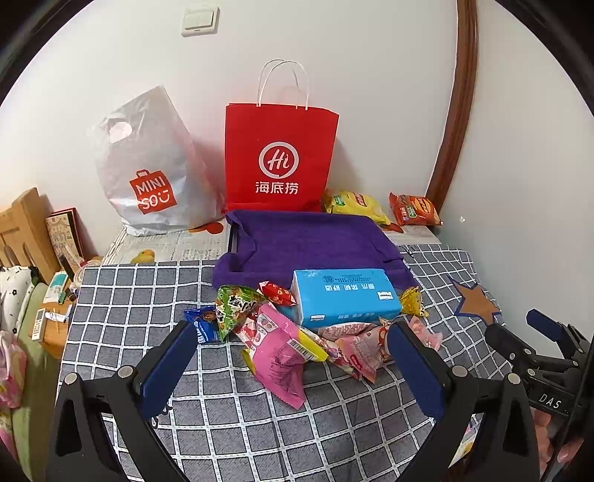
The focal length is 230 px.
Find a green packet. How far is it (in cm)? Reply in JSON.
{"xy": [236, 301], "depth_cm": 29.0}
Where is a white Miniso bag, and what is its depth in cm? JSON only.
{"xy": [151, 173], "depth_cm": 36.1}
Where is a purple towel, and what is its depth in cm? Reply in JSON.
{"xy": [277, 243], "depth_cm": 47.9}
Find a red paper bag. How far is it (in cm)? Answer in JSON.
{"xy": [279, 149], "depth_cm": 43.8}
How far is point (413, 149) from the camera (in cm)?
61.6
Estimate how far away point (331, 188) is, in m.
0.659
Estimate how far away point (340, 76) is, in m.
0.449
